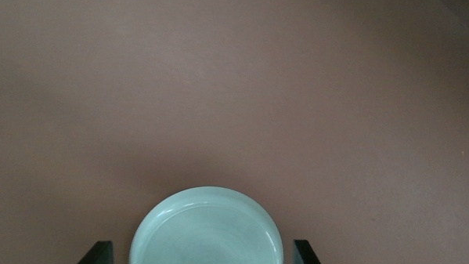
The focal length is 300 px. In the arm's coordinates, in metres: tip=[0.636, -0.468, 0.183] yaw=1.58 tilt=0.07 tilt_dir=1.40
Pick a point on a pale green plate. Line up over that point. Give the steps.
Pale green plate: pixel (206, 257)
Spot straight below the gripper: (201, 168)
Error right in the image ≈ 0.003 m
Error up in the image ≈ -0.099 m
Image right, in the arm's axes = (cos(yaw), sin(yaw)) = (cos(1.58), sin(1.58)) = (-0.009, 1.000)
Image up, in the arm's axes = (-sin(yaw), cos(yaw)) = (-1.000, -0.009)
Move = error right * image right + error up * image up = 0.003 * (-0.009, 1.000) + (-0.099) * (-1.000, -0.009) = (0.099, 0.004) m
Goal = tip + move = (0.636, -0.468) + (0.099, 0.004) = (0.735, -0.464) m
Length of the move = sqrt(0.099^2 + 0.004^2) = 0.099 m
Already lined up (within 0.02 m)? 0.099 >= 0.02, so no
